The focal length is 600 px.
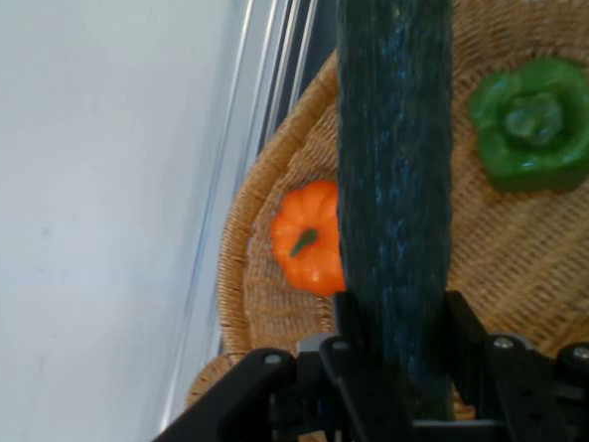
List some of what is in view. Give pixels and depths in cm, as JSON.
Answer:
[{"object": "pepper", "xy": [533, 124], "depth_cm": 33.5}, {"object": "cucumber", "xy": [393, 173], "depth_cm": 15.2}, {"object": "pumpkin", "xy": [308, 250], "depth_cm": 42.6}]

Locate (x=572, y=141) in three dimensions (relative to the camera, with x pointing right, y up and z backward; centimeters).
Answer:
(14.8, 4.2, -32.5)

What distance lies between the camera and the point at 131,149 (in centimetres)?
54.8

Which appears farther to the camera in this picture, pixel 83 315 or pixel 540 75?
pixel 83 315

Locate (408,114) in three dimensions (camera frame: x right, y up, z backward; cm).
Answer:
(2.8, 2.6, -14.9)

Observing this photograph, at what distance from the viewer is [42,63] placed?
0.46 meters

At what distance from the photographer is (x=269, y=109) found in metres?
0.56

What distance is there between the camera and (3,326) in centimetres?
47.3

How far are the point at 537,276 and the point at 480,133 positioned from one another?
0.361ft

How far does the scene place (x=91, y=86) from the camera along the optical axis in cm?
50.1

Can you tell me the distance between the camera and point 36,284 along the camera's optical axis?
0.49 metres

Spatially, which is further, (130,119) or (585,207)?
(130,119)

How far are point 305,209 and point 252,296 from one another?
80 mm

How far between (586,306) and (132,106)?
1.307 feet

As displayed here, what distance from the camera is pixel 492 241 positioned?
41.3cm

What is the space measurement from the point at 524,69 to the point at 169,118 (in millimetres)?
341

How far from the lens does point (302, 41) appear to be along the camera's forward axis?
556mm
